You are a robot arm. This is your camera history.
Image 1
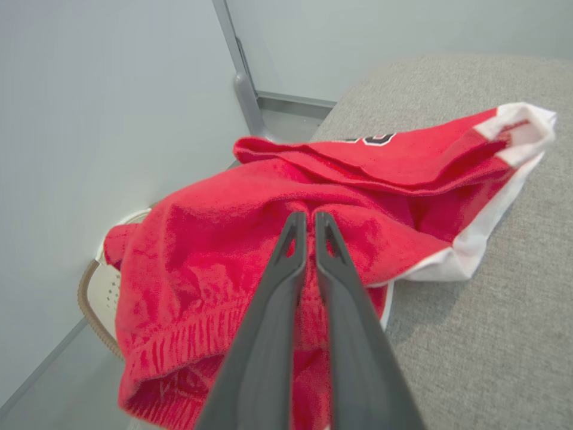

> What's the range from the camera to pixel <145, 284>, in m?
0.121
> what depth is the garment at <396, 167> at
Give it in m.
0.137
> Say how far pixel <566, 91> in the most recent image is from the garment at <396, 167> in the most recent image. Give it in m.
0.246
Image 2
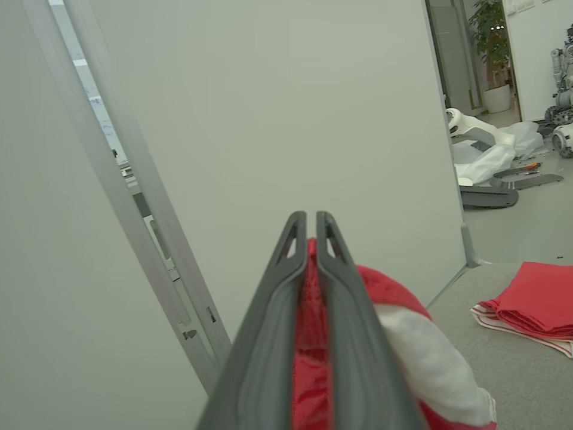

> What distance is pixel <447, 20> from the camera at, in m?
3.255
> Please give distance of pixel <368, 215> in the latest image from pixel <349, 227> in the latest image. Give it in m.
0.083
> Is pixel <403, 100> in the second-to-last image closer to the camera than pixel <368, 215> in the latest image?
Yes
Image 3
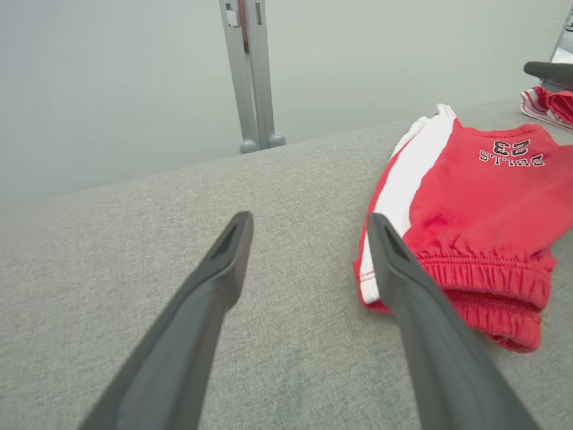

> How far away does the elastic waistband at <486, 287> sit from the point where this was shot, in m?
0.138
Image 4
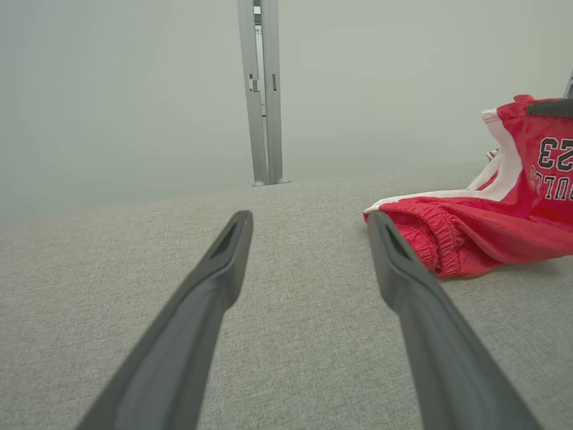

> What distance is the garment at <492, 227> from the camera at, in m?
0.243
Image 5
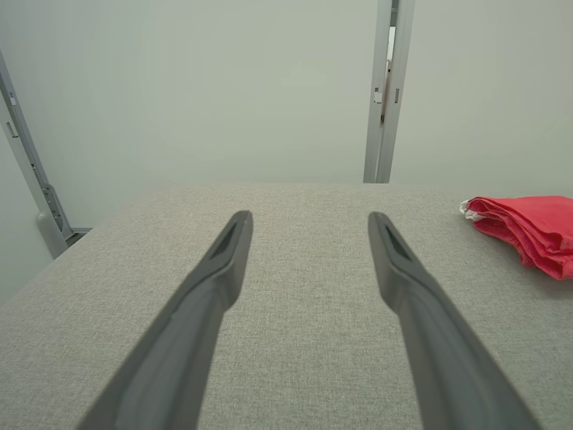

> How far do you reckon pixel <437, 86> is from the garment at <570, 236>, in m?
0.572
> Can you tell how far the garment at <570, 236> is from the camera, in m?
0.253
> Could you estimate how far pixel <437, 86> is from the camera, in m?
0.696
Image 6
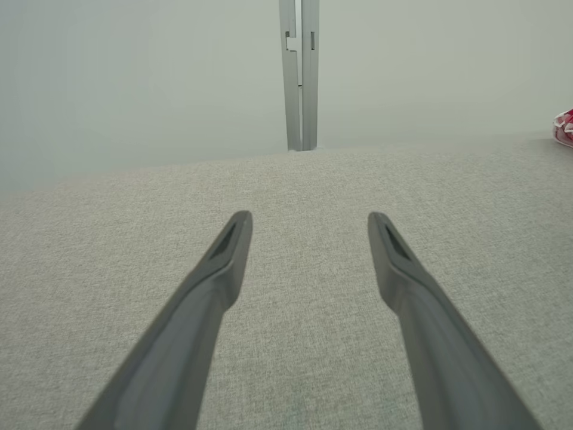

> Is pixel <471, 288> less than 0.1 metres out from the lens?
No
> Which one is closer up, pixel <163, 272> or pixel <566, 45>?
pixel <163, 272>
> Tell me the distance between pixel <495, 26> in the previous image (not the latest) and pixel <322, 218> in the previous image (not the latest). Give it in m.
0.661
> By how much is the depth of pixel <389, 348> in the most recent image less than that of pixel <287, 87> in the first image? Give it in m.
0.653
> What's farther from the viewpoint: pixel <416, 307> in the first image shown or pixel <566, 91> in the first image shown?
pixel <566, 91> in the first image shown
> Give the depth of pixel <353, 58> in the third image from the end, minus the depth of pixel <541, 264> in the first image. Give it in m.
0.516
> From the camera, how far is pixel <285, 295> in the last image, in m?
0.207
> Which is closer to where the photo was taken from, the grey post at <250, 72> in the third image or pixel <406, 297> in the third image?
pixel <406, 297> in the third image
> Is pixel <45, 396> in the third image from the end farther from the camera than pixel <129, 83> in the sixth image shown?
No
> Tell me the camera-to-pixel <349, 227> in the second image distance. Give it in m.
0.769
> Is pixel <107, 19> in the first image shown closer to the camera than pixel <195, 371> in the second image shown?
Yes
